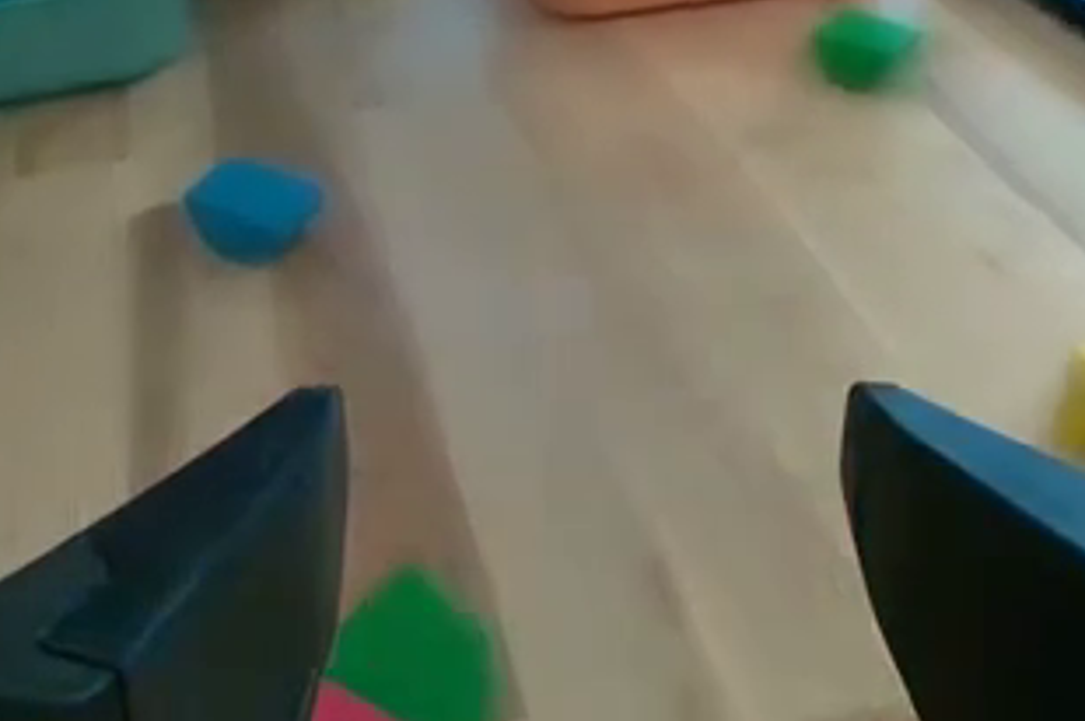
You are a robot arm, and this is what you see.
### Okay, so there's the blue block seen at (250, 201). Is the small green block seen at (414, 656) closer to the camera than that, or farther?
Closer

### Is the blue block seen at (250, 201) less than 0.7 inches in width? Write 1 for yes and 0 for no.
0

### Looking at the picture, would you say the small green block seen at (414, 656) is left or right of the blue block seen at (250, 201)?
Right

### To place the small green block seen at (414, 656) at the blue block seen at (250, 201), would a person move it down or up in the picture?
Up

